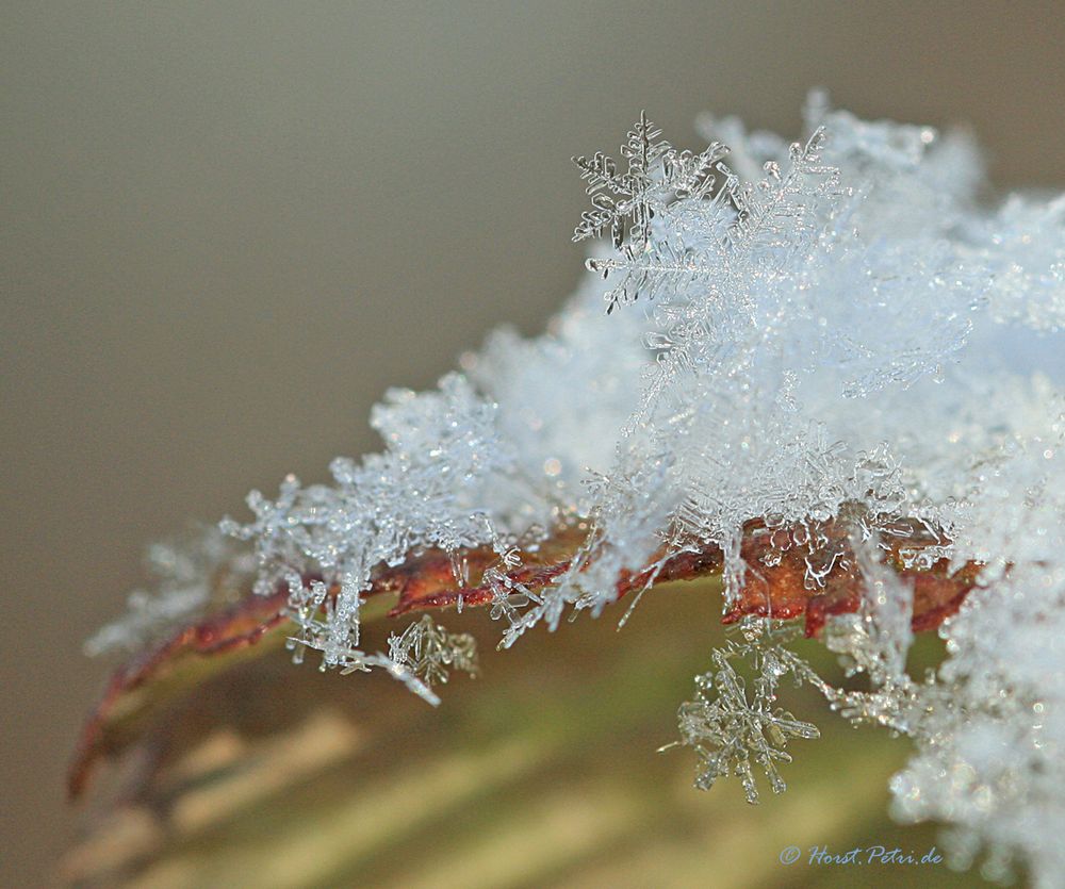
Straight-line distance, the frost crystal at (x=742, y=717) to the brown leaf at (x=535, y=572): 0.004 meters.
